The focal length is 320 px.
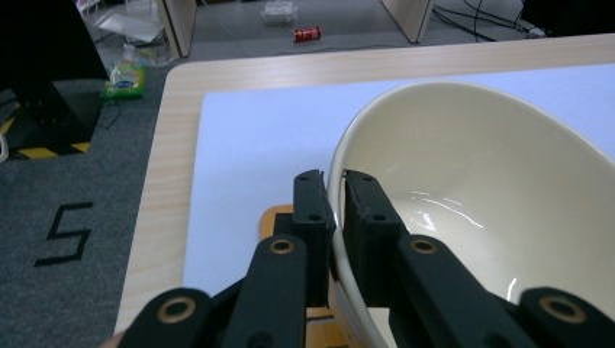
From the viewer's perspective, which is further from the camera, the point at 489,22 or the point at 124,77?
the point at 489,22

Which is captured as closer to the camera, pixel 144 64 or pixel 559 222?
pixel 559 222

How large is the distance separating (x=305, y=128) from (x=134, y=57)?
5.104 feet

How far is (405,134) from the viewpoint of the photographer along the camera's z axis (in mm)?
129

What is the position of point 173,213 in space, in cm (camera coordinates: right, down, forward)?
(-9.7, 2.9, 22.8)

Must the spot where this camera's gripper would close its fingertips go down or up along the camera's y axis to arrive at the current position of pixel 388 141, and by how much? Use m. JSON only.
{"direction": "up", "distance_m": 0.021}

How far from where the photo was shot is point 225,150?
0.792ft

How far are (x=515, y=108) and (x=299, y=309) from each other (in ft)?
0.343

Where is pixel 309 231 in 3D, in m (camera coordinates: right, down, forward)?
(0.001, 0.014, 0.075)

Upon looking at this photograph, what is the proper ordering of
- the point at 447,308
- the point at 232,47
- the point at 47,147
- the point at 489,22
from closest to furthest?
the point at 447,308
the point at 47,147
the point at 232,47
the point at 489,22

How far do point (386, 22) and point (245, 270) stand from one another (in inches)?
77.47

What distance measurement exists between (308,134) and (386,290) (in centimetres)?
18.8

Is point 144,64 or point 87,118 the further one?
point 144,64

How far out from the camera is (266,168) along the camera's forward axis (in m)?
0.231

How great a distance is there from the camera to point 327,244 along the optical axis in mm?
75

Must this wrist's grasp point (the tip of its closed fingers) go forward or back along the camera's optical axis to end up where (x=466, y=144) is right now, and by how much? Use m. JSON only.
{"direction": "forward", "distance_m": 0.021}

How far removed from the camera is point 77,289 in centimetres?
81.3

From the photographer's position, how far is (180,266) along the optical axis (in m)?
0.203

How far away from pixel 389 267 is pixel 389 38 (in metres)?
1.863

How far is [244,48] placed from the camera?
1603 millimetres

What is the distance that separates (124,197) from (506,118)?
3.630 feet

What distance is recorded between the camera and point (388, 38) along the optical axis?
1.715 metres

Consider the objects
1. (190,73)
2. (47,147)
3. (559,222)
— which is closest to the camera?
(559,222)

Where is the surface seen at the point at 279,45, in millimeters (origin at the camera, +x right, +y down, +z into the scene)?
(-142, -672, 1633)

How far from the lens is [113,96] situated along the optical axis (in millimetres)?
1294

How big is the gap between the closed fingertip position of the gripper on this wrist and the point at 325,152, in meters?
0.130

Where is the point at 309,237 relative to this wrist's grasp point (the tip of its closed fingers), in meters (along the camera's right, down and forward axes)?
(-0.009, 0.008, -0.038)
